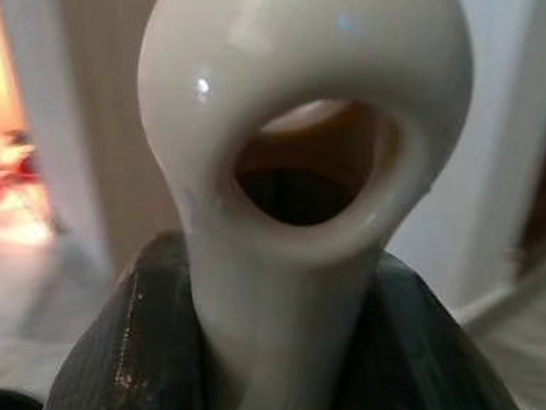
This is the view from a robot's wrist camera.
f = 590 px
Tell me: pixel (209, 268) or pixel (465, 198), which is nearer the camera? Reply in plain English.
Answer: I'd say pixel (209, 268).
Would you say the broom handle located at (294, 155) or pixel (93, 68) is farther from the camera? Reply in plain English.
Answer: Farther: pixel (93, 68)
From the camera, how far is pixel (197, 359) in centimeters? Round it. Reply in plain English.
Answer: It's roughly 6 cm from the lens.
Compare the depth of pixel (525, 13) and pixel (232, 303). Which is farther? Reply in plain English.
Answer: My answer is pixel (525, 13).
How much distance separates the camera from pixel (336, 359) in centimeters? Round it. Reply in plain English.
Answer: It's 7 cm away.
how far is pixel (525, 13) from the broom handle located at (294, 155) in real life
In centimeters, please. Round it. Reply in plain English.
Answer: About 86 cm apart.
